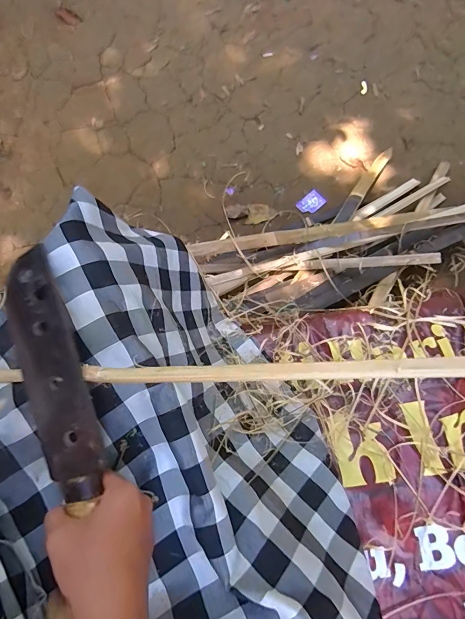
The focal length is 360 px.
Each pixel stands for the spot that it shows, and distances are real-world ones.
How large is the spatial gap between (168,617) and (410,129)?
1.350 meters

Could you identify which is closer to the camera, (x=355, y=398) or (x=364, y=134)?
(x=355, y=398)

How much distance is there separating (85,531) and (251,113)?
4.032ft

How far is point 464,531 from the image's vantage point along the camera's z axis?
48.2 centimetres

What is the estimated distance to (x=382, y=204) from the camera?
3.443 ft

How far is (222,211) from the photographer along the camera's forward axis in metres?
1.112

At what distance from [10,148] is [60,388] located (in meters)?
1.220

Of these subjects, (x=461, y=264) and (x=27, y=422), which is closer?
(x=27, y=422)

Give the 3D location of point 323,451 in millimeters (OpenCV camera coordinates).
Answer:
(126, 197, 500)

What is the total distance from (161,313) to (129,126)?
3.304 ft

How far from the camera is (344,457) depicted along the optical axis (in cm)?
51.8

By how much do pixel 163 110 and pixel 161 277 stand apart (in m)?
0.971

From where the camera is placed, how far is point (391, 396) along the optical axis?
0.547 meters

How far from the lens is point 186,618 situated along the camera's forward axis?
0.339 meters

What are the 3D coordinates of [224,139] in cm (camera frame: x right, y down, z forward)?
(-2.5, -55.7, 117.7)

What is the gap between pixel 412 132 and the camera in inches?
45.44

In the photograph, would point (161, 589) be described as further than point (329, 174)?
No

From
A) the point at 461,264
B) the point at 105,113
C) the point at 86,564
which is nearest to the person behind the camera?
the point at 86,564

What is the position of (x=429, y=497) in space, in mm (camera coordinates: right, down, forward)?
(278, 266, 510)

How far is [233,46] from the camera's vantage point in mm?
1242

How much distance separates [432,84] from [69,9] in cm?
129.3

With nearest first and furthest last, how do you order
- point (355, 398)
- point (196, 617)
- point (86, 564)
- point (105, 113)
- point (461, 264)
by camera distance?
point (86, 564) < point (196, 617) < point (355, 398) < point (461, 264) < point (105, 113)

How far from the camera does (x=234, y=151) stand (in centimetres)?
116.4
